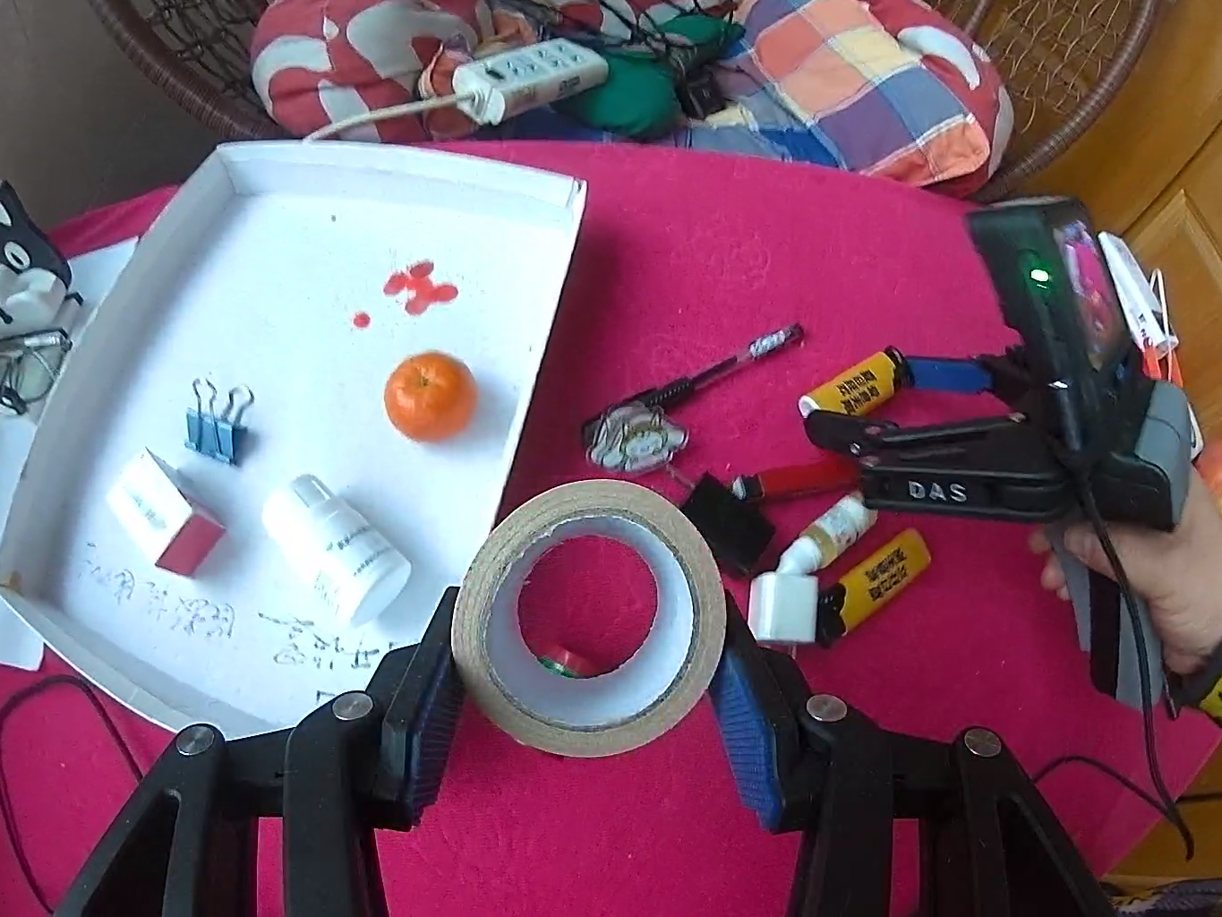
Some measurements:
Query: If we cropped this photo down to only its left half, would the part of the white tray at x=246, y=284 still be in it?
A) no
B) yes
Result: B
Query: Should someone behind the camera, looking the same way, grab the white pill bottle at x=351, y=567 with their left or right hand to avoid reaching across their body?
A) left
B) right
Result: A
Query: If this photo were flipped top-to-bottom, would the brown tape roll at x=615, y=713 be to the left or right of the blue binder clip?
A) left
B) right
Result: B
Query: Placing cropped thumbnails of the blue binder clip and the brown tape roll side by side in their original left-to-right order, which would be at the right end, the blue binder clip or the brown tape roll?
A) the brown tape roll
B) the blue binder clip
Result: A
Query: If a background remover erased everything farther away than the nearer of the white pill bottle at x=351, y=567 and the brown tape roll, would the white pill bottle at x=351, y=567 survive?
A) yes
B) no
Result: B
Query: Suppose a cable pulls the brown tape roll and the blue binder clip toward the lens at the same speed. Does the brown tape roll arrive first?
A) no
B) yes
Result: B
